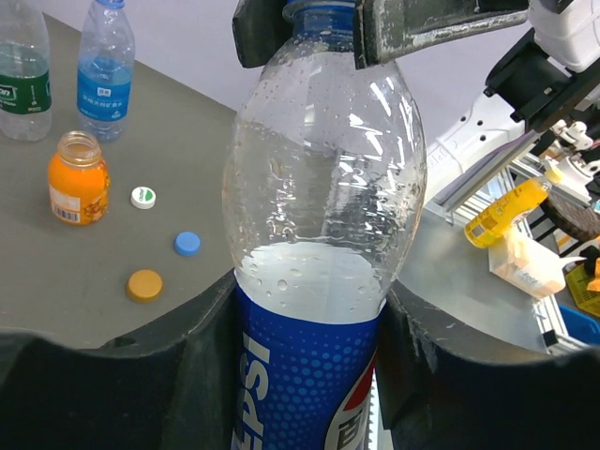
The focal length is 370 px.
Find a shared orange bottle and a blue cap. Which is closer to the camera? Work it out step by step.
Shared orange bottle: at (78, 169), depth: about 40.2 cm
Blue cap: at (186, 241), depth: about 50.3 cm
Compare the depths: 40.2 < 50.3
Closer to the camera: shared orange bottle
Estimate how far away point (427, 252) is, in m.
0.74
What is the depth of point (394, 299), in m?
0.10
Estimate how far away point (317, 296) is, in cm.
9.1
